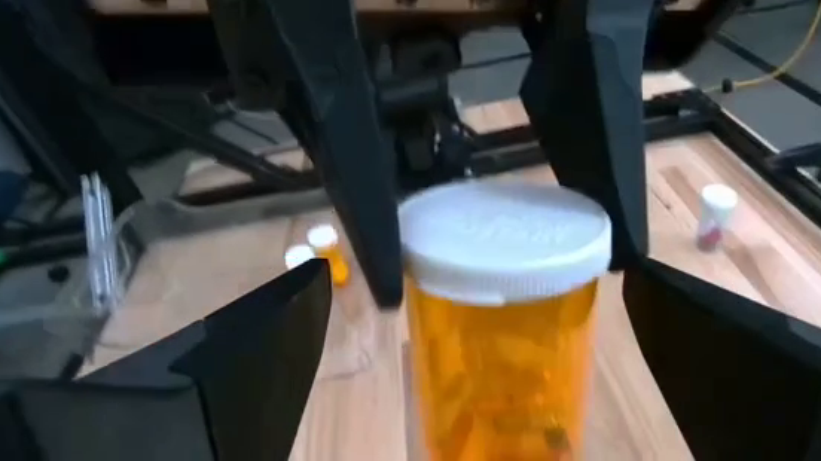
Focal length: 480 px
Hey, can you tell whether the gripper is left or right of the small bottle seen at x=324, y=238 in this picture? right
Toward the orange medicine bottle seen at x=506, y=240: must the small bottle seen at x=324, y=238 shift left or right in the frame? right
Toward the orange medicine bottle seen at x=506, y=240: does the small bottle seen at x=324, y=238 go closer to the camera or farther from the camera? closer
